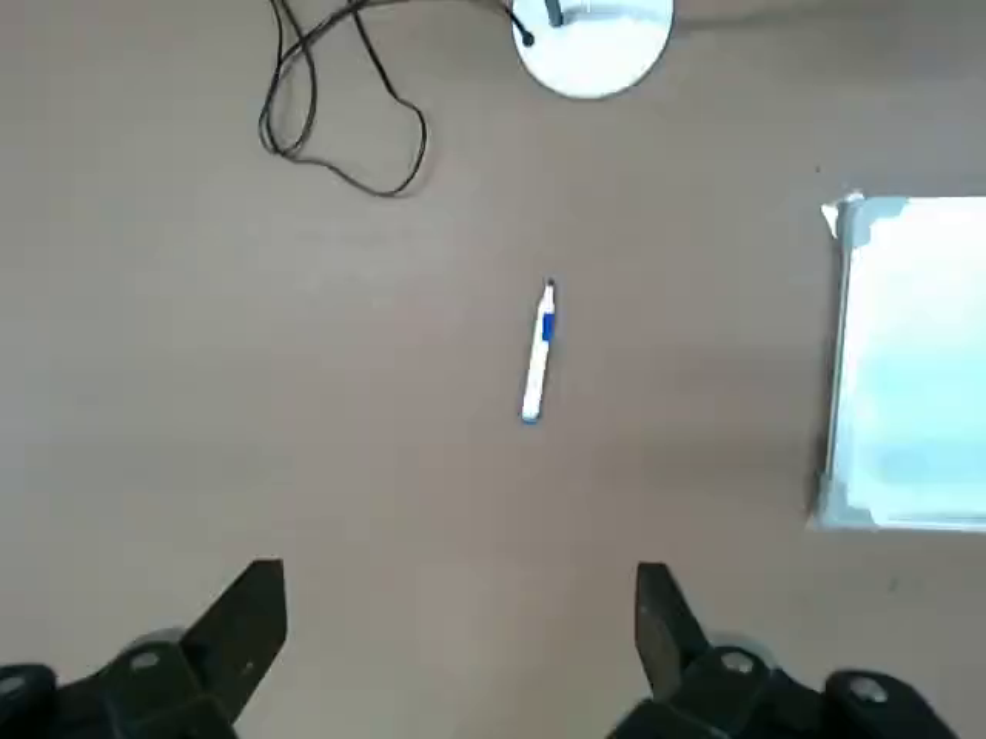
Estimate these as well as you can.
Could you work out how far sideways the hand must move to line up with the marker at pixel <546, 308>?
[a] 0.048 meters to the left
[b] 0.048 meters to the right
[b] 0.048 meters to the right
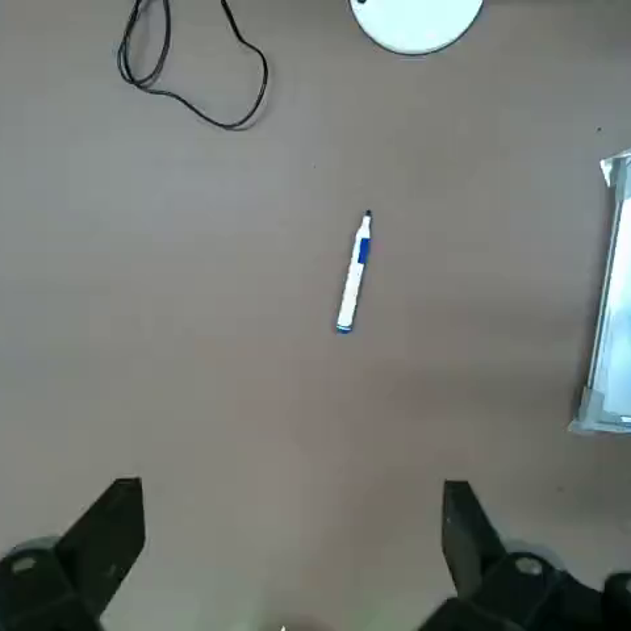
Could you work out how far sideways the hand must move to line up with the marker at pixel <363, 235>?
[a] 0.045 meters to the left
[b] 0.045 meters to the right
[b] 0.045 meters to the right
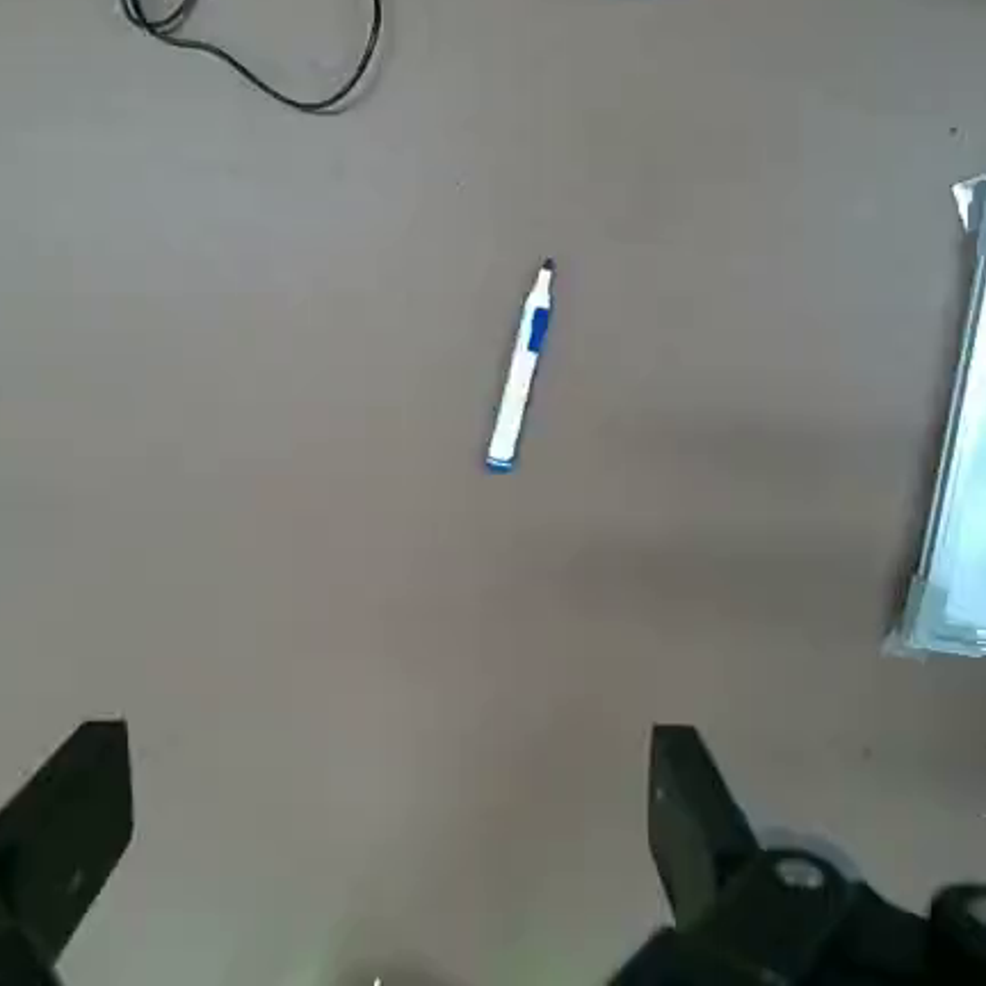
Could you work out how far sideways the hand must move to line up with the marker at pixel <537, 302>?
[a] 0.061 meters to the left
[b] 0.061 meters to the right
[b] 0.061 meters to the right
